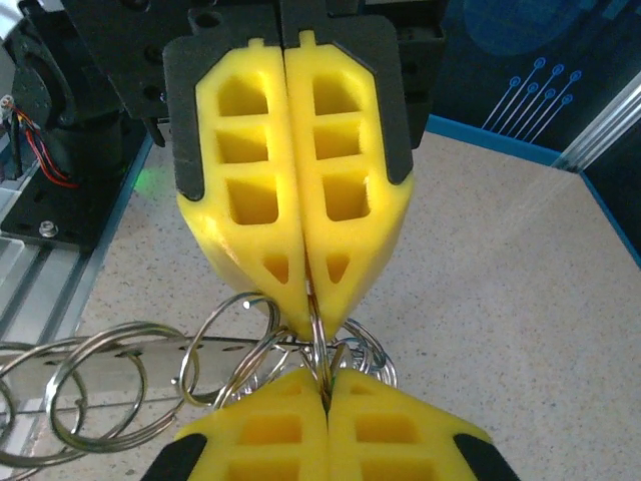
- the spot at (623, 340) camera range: 47.4cm
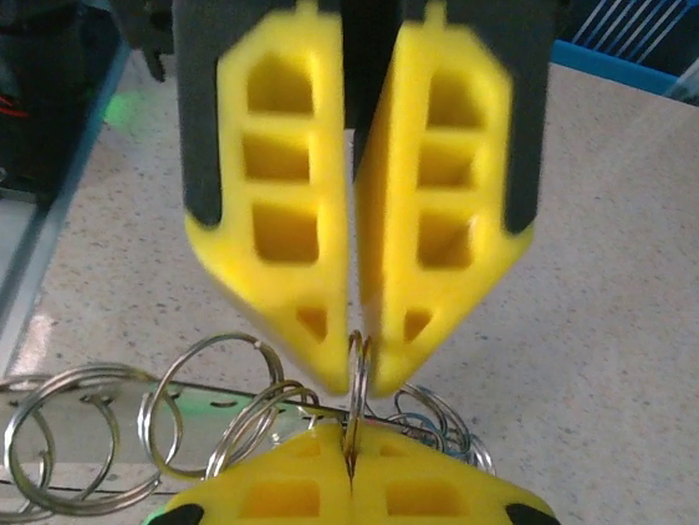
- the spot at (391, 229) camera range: 7.9cm
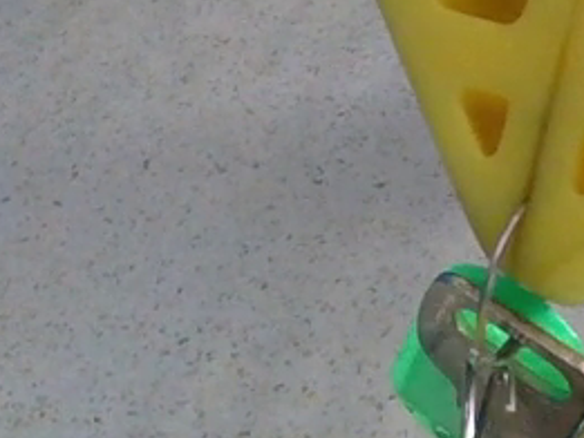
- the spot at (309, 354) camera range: 35.4cm
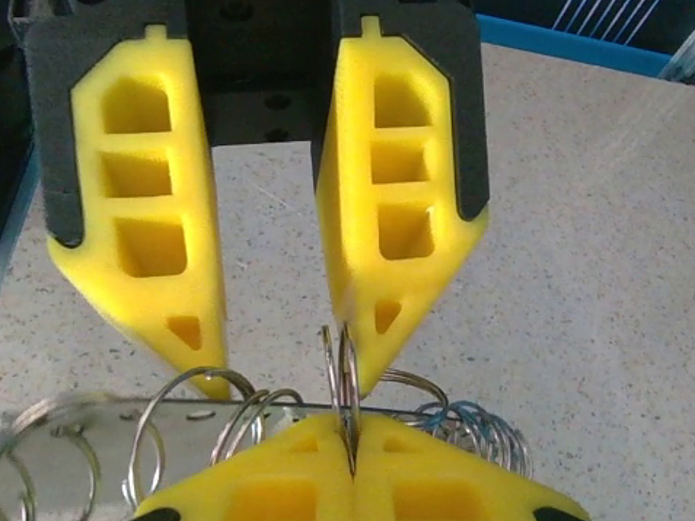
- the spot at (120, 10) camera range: 9.7cm
